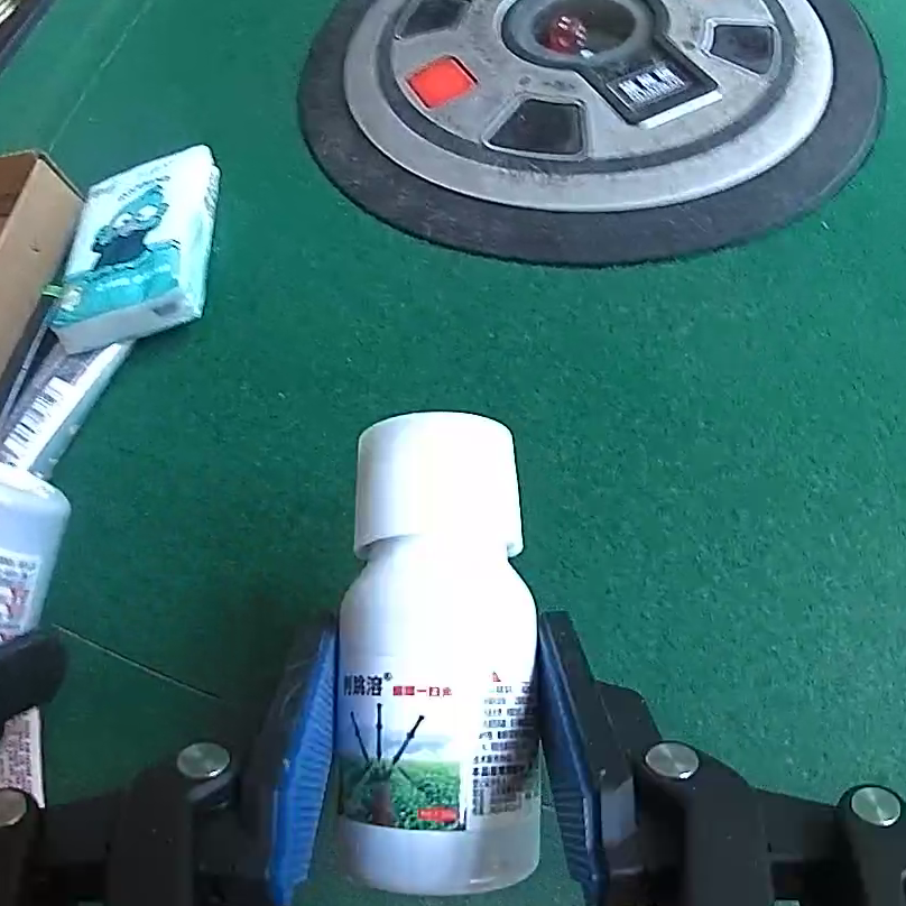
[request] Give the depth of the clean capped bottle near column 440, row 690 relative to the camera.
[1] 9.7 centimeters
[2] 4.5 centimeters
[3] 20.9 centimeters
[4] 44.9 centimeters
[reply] 1
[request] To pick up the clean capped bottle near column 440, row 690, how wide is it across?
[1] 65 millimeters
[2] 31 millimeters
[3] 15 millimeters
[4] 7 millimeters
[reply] 2
